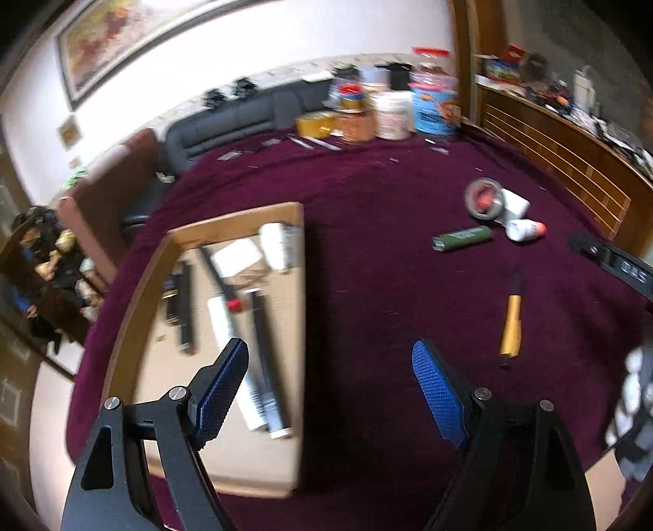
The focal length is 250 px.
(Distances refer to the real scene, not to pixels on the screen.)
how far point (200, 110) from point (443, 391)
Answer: 193.2 cm
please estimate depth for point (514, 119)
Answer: 77.7 cm
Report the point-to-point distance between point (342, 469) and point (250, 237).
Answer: 29.1 cm
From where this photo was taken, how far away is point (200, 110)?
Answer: 128.8 cm
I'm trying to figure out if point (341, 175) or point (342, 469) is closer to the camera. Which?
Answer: point (342, 469)
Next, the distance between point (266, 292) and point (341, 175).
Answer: 25.9 cm
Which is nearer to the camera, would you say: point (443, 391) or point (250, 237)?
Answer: point (443, 391)
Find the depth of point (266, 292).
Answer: 26.0 cm
